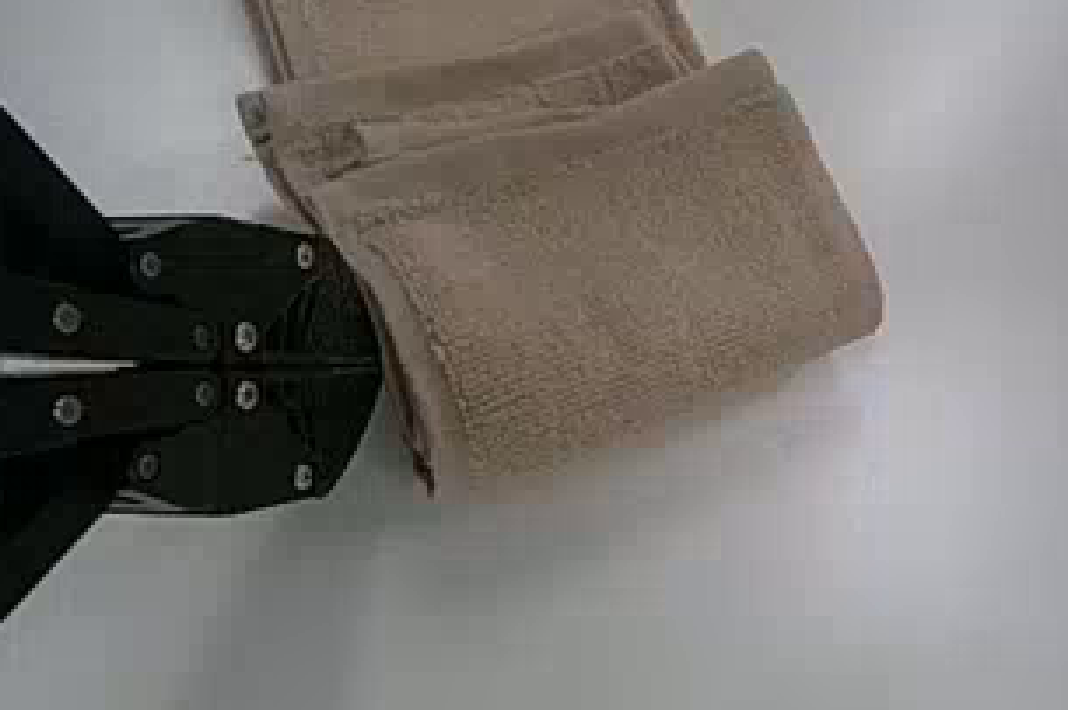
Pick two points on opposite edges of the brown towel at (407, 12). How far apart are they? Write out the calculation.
Real span ≈ 17.3 cm
Opposite edges: (253, 12), (677, 12)
Span in the image = 677 − 253 = 424 px
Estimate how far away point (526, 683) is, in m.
0.203
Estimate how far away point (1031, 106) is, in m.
0.481
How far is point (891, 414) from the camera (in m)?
0.304
